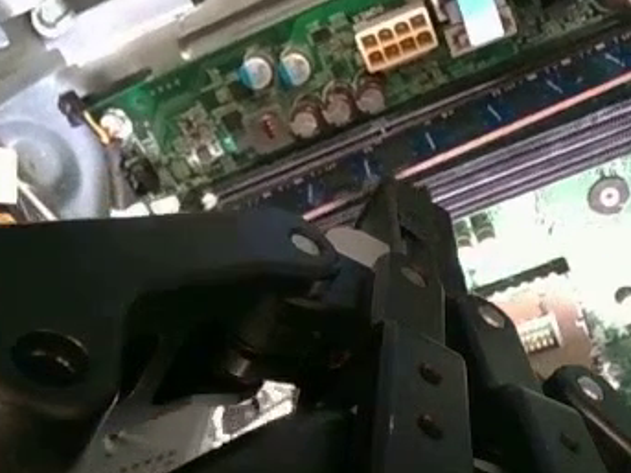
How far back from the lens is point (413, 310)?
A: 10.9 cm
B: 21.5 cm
A
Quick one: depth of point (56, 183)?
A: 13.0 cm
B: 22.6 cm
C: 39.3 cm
B
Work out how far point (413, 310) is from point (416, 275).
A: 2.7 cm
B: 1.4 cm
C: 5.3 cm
B
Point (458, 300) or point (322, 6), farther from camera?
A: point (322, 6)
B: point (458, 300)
A
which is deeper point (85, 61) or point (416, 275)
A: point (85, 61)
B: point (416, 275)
A
